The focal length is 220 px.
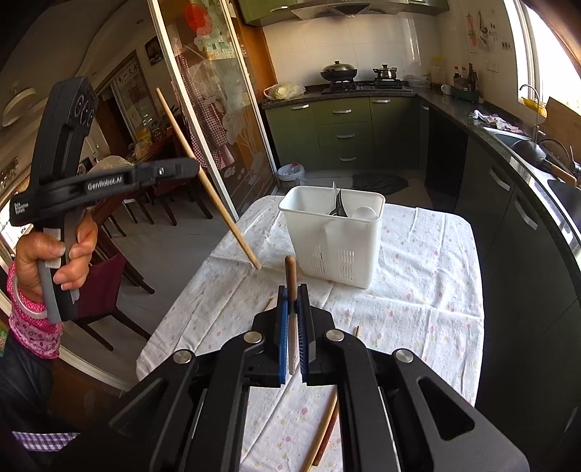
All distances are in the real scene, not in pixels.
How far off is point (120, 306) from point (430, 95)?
10.016ft

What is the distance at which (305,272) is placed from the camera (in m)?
0.419

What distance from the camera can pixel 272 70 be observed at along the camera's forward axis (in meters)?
1.828

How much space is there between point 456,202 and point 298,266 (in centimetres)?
101.8

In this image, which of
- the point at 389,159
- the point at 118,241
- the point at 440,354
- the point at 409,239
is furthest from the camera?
the point at 118,241

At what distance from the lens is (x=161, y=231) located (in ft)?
6.966

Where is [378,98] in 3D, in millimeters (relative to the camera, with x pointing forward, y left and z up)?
(1381, -698, 1091)

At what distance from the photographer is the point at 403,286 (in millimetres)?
348

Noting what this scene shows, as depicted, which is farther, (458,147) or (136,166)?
(458,147)

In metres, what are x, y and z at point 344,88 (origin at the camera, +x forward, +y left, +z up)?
(1.541, -0.479, 1.285)

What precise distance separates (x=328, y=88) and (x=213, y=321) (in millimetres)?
2071

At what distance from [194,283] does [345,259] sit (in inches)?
13.38

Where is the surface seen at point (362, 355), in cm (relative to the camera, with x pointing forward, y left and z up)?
(6.4, -2.5, -3.8)

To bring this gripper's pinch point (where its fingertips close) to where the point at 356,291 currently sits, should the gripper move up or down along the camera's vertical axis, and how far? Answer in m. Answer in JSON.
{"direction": "down", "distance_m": 0.053}

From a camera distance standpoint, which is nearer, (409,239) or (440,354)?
(440,354)

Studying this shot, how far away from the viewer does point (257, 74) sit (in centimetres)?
159.3

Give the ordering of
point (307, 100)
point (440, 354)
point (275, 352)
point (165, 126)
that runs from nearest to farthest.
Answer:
point (275, 352) < point (440, 354) < point (307, 100) < point (165, 126)

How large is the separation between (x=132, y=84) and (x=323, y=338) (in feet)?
12.990

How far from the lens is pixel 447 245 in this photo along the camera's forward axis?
1.242ft

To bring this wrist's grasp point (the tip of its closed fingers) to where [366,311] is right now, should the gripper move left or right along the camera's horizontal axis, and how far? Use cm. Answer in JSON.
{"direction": "right", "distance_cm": 12.4}

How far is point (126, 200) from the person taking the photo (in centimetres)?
219.1

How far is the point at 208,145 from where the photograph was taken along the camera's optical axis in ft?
3.683

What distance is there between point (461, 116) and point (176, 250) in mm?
2262

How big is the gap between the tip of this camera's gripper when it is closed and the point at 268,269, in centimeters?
32.7

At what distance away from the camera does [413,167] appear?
1.727 m

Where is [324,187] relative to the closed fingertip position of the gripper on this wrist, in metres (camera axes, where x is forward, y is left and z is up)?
(0.202, -0.054, 0.115)

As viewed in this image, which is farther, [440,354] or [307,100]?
[307,100]
